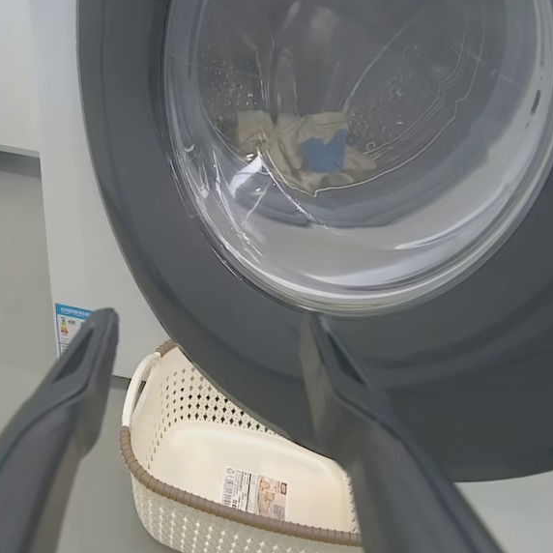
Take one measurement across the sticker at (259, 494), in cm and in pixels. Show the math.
Real size ≈ 7.6 cm
Opposite edges: (222, 485), (285, 501)
Apparent size = √((285 - 222)² + (501 - 485)²) = 65 px
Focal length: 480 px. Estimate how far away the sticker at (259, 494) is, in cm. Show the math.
Depth = focal length · real size / apparent size = 480 · 7.6 / 65 = 56.1 cm
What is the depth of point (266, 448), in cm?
61.9
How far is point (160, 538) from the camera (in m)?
0.475
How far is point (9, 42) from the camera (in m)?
1.056
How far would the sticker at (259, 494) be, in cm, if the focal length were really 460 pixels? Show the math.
Depth = focal length · real size / apparent size = 460 · 7.6 / 65 = 53.8 cm
